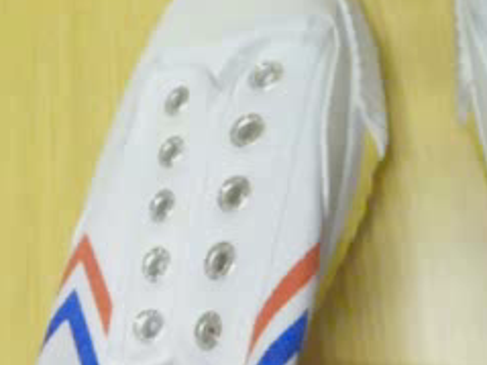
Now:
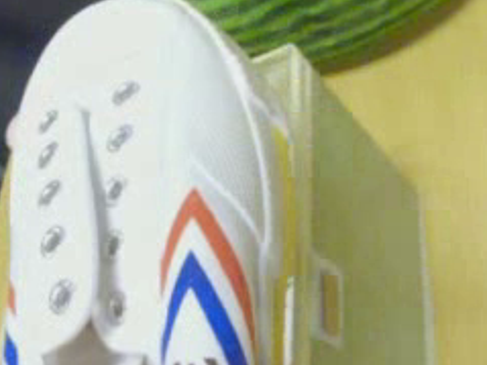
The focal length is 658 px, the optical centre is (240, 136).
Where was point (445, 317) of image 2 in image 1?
out of view
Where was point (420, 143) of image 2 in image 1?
out of view
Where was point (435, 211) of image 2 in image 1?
out of view
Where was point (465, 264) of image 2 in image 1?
out of view
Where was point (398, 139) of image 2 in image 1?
out of view
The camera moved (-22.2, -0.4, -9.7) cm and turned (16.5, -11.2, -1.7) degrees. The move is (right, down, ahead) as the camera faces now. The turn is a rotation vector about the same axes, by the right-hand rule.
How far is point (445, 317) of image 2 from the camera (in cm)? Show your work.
Match in image 1: out of view, so can't triangulate
Depth ≈ 38.8 cm
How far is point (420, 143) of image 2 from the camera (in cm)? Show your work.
Match in image 1: out of view, so can't triangulate
Depth ≈ 47.7 cm
